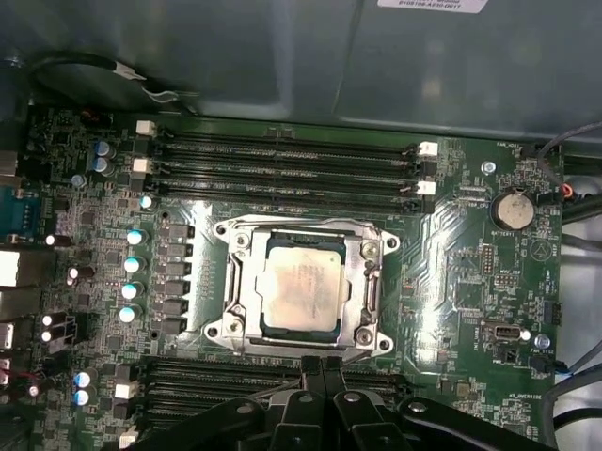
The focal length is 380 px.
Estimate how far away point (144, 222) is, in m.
0.205
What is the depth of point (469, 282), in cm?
20.6
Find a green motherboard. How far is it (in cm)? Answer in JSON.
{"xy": [451, 255], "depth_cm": 20.6}
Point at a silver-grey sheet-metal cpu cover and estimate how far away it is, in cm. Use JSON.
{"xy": [367, 283], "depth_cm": 19.9}
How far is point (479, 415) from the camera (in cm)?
20.3
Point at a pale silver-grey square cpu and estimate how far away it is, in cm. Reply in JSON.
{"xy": [303, 294], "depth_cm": 19.7}
